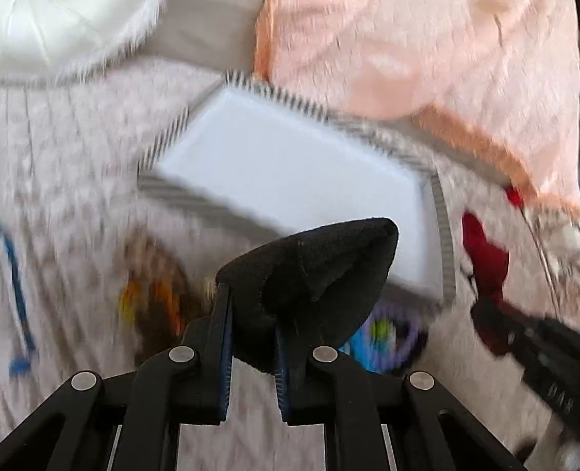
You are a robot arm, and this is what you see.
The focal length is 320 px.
Between the spot at pixel 289,33 and the spot at pixel 117,39, the one that comes first in depth is the spot at pixel 117,39.
Seen from the camera, the spot at pixel 220,410 lies at a depth of 0.063 m.
In this photo, of the spot at pixel 78,52 and the spot at pixel 476,308, the more distant one is the spot at pixel 78,52.
Between the spot at pixel 180,281 and the spot at pixel 293,30, the one more in the foreground is the spot at pixel 180,281.
distance from the spot at pixel 293,30 to the spot at pixel 220,410 is roughly 0.493 m
